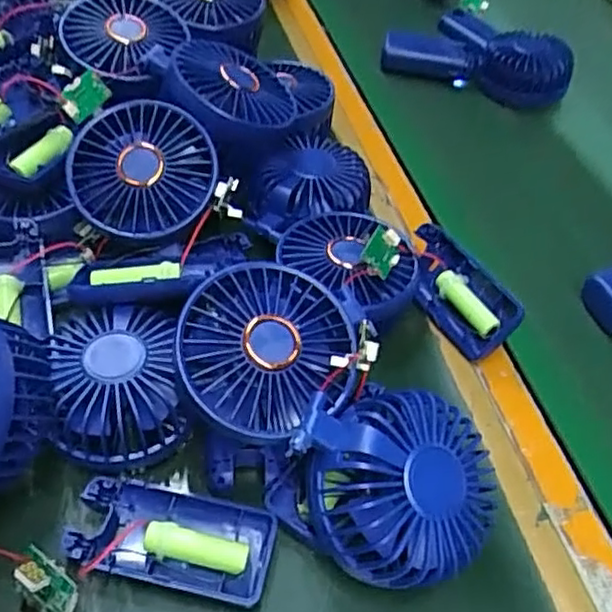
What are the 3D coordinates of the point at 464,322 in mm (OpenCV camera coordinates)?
(99, 10, 412)

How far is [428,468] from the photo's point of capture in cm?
29.4

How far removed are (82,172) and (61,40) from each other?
0.121m

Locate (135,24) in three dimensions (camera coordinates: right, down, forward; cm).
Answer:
(-11.7, -19.3, 45.6)

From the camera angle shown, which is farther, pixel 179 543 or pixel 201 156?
pixel 201 156

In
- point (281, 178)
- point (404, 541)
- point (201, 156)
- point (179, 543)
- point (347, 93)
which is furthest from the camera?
point (347, 93)

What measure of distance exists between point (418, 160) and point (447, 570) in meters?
0.516

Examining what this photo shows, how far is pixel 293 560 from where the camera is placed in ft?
1.040

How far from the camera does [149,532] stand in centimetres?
30.5

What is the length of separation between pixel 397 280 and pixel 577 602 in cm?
19.1

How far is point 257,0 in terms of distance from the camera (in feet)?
1.802

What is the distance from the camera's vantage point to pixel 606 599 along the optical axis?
31.8 centimetres

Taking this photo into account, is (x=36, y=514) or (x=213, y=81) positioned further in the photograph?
(x=213, y=81)

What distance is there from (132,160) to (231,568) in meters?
0.232

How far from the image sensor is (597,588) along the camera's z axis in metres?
0.321

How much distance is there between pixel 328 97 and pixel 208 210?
0.636 feet

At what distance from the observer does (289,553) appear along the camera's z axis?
0.319 m

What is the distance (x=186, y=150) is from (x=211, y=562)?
236 mm

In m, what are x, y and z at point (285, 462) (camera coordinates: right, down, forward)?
(-0.010, 0.079, 0.337)

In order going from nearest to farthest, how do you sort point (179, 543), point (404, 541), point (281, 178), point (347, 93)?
point (404, 541), point (179, 543), point (281, 178), point (347, 93)

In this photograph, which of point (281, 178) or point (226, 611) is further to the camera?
point (281, 178)

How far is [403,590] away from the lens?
12.03 inches

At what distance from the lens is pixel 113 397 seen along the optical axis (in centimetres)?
33.0
